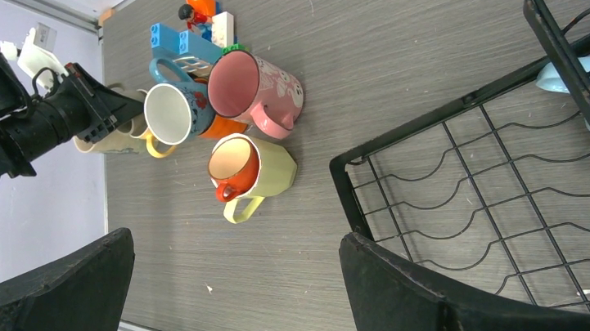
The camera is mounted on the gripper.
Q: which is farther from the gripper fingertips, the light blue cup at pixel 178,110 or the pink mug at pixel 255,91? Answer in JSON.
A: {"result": "light blue cup"}
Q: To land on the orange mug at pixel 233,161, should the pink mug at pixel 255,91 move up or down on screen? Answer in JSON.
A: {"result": "down"}
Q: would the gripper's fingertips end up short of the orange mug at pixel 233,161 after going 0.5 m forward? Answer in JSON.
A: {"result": false}
